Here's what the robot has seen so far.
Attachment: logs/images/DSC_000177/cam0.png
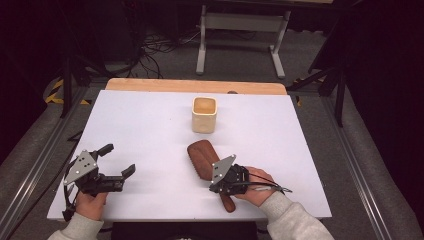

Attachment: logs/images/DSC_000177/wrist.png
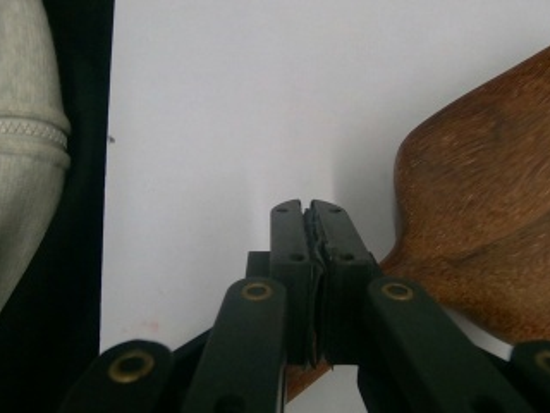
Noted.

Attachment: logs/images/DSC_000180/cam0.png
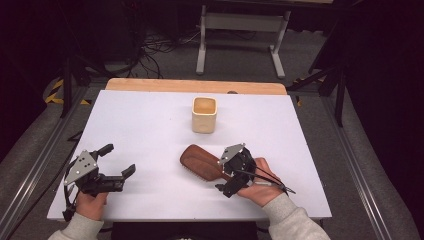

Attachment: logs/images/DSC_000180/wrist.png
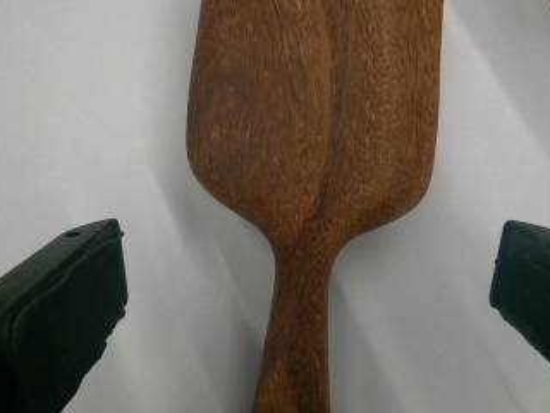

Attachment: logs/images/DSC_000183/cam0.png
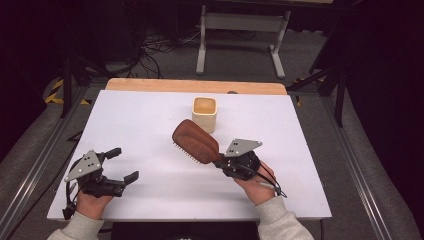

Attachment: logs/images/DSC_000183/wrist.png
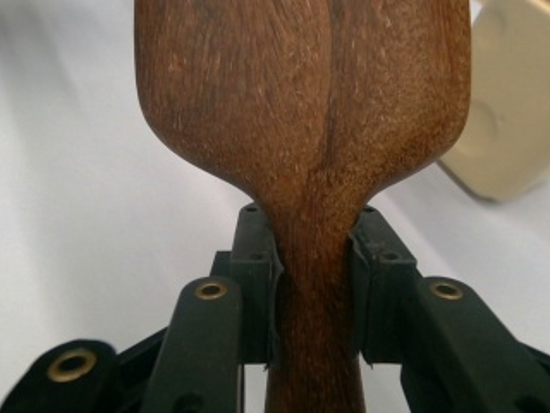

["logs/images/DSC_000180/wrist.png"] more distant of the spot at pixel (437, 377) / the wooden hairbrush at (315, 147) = spot at pixel (437, 377)
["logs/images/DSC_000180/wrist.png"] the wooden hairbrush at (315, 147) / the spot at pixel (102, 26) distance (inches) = 4.5
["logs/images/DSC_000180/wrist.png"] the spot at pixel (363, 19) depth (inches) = 4.5
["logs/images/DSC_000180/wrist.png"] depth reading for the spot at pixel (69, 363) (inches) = 2.6
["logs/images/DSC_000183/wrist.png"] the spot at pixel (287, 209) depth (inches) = 3.3
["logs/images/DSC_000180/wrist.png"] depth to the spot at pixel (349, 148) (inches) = 4.4
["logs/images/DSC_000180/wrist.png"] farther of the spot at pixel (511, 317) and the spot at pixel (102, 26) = spot at pixel (102, 26)
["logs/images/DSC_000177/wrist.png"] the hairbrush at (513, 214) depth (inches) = 4.2
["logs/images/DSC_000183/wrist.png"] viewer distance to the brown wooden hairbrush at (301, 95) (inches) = 3.1
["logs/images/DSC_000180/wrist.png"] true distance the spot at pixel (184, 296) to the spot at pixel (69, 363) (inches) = 2.8
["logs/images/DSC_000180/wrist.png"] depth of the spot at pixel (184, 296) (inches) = 5.4
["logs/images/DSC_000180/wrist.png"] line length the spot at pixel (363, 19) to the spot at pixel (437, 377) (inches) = 5.0
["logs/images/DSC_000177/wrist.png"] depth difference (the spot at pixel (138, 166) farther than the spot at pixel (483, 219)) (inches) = 1.5
